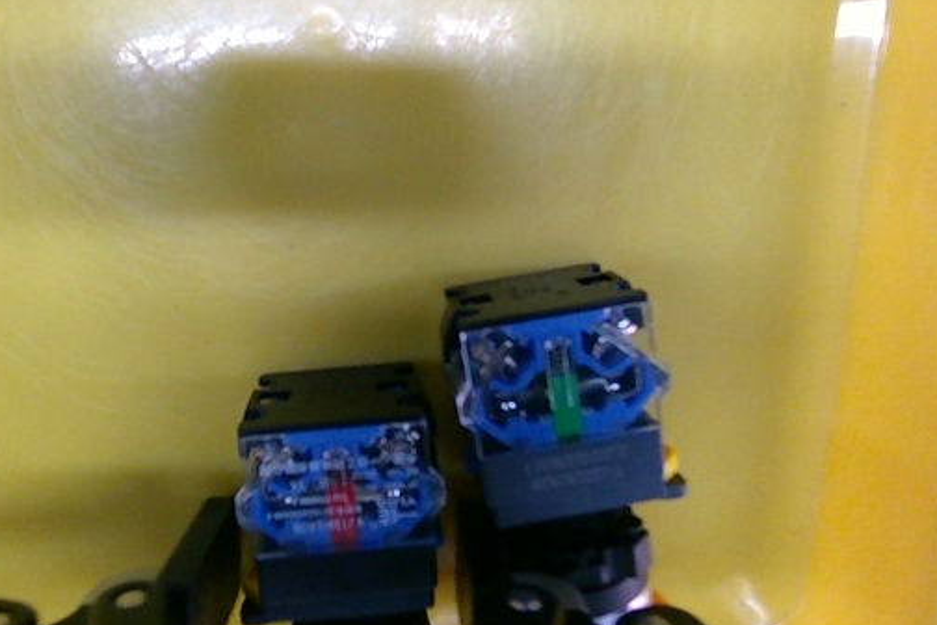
<question>Which way should I push the red strip near (x=339, y=499) to get it farther from the green strip near (x=560, y=404): left or right, from the camera's view?</question>
<answer>left</answer>
<question>Which side of the green strip near (x=560, y=404) needs a block so the red strip near (x=339, y=499) can't slide sideways into it, right or left, from the camera's view?</question>
<answer>left</answer>
<question>If you swept your eyes up from the bottom edge of the picture, which of the green strip near (x=560, y=404) or the red strip near (x=339, y=499) would you come to first?</question>
<answer>the red strip</answer>
